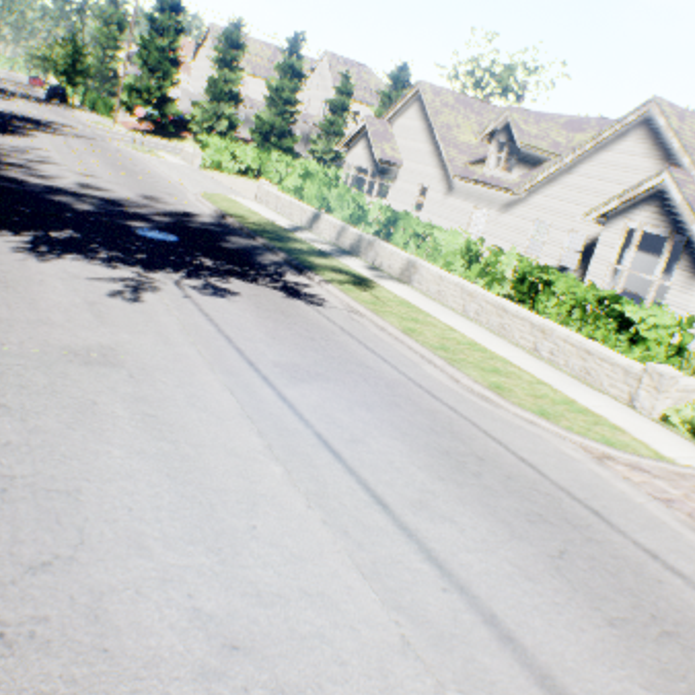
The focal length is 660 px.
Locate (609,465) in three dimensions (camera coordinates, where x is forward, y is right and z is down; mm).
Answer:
(9198, 3583, 1581)

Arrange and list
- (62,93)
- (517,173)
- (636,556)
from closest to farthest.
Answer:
1. (636,556)
2. (517,173)
3. (62,93)

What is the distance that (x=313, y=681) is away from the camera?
165 inches

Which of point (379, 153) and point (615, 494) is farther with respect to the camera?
point (379, 153)

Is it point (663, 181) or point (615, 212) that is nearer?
point (663, 181)

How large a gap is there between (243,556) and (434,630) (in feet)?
4.96

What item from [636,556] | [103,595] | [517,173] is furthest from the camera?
[517,173]

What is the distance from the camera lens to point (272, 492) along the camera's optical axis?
6128 mm

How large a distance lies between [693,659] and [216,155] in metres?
36.7

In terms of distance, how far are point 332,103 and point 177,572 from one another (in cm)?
5936

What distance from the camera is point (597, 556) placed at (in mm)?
6687

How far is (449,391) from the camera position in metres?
10.5

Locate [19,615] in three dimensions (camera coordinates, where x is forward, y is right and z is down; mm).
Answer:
(4019, -1950, 1577)

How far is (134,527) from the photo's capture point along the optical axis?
16.7ft

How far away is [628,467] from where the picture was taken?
9.32m

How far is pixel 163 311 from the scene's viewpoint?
10254 mm

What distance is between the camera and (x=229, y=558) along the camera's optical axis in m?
5.08

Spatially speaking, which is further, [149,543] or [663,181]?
[663,181]

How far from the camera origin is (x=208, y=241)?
1682 centimetres

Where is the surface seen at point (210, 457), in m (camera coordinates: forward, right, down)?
(6.41, -1.32, 1.03)

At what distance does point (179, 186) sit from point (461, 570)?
23.5m

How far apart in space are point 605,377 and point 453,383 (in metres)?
3.65

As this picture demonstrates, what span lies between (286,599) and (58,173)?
19.8 m
